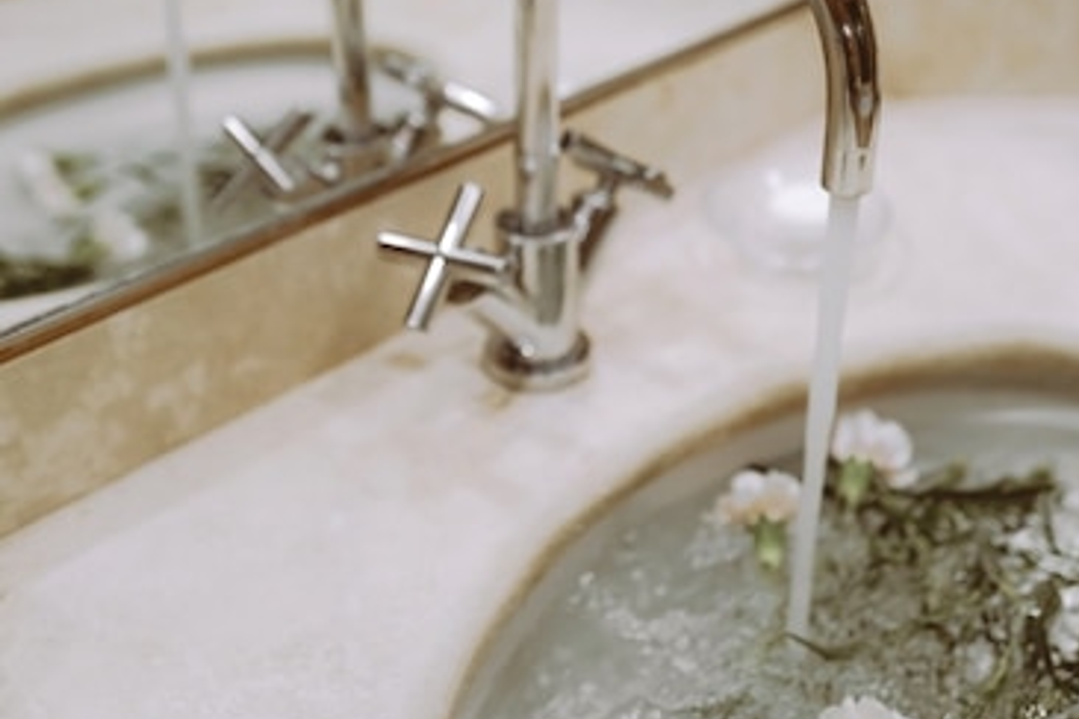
Q1. Sanity check: how long is the faucet base at pixel (535,366) really? Reply in plain English.
A1. Probably 4.7cm.

Q2. So how far away from us is the faucet base at pixel (535,366) in this picture? Reply in plain English.
A2. Around 98.5cm.

